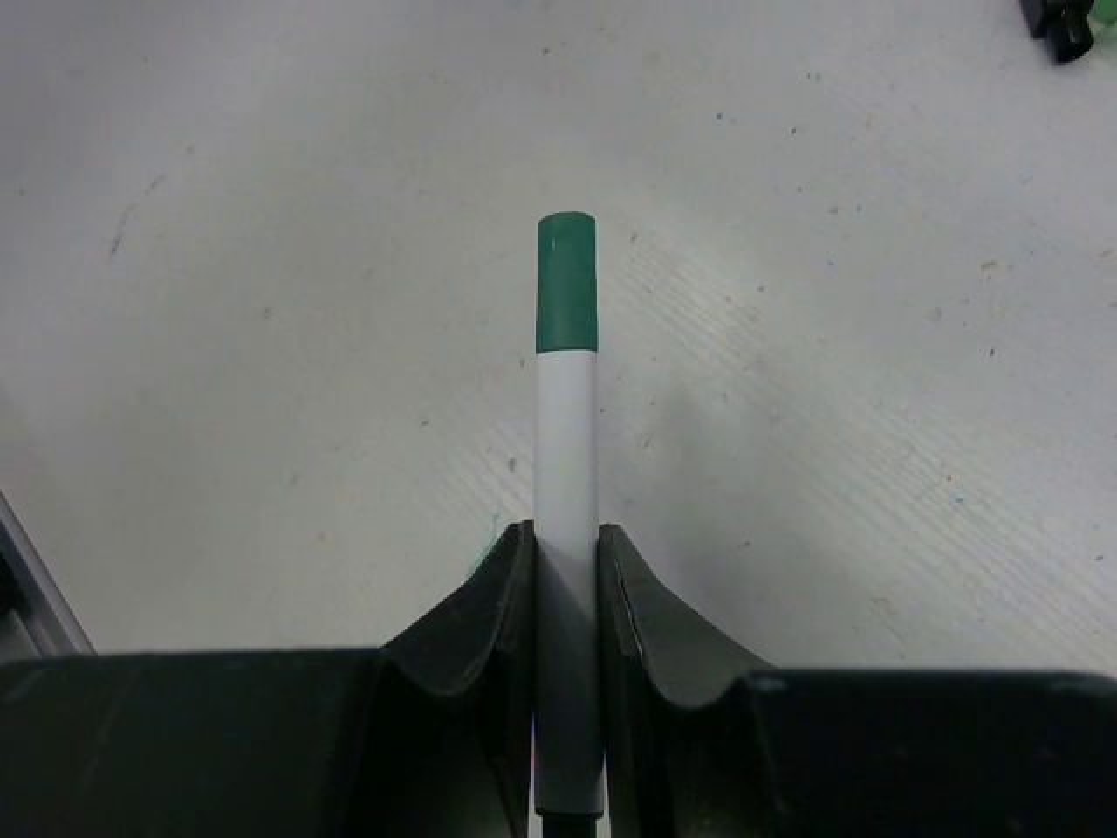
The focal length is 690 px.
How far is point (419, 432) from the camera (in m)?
0.236
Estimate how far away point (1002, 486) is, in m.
0.177
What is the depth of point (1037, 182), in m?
0.185
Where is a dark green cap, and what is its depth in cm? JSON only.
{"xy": [564, 309], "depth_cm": 13.8}
